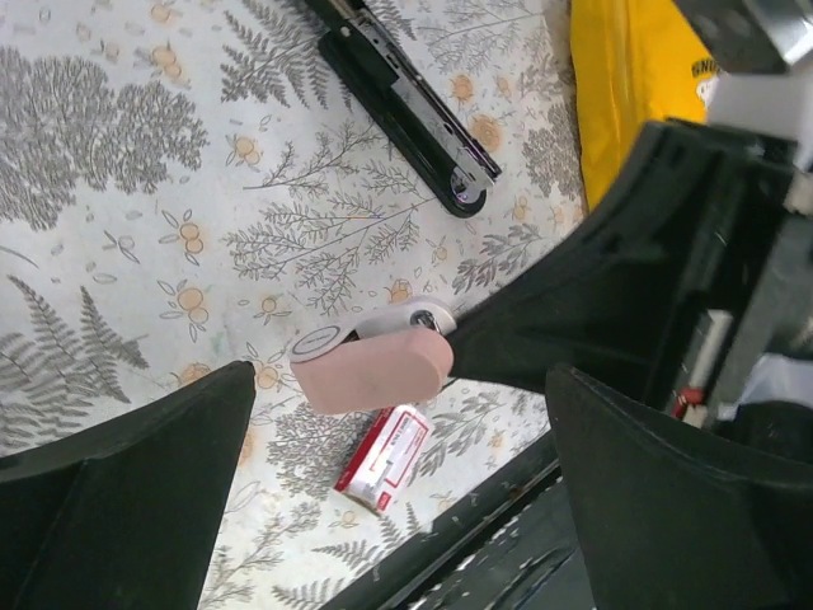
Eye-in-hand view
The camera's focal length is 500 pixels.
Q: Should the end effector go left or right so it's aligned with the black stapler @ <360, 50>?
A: Left
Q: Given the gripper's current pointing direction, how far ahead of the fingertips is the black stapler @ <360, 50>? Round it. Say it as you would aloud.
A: Twenty-four centimetres
